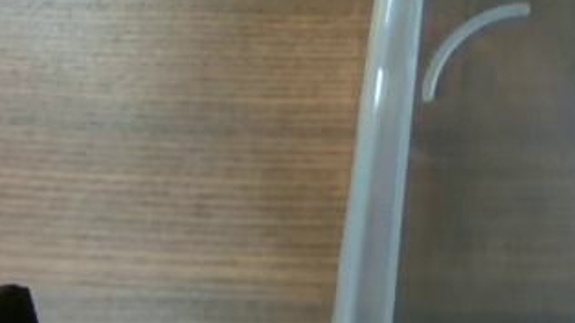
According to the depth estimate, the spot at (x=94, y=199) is 18.3 cm from the camera.
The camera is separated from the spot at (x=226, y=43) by 16.9 cm.
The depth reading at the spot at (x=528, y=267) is 17.6 cm.
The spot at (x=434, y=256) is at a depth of 17.8 cm.
